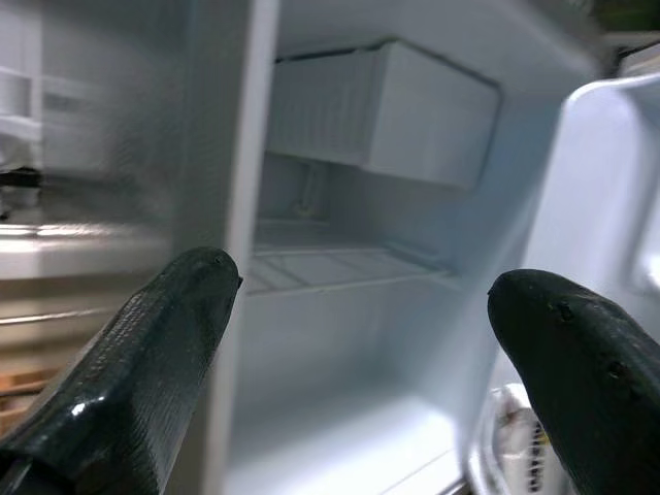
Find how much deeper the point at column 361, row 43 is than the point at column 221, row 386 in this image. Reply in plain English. 18.1cm, approximately.
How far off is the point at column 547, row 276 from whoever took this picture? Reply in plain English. 8.7cm from the camera.
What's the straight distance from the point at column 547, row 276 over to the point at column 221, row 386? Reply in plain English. I get 15.5cm.
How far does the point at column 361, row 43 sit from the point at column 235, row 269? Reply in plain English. 33.2cm
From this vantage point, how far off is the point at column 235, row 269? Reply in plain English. It's roughly 10.5cm from the lens.
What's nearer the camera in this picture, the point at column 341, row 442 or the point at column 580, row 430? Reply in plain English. I'd say the point at column 580, row 430.
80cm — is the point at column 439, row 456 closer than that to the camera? yes
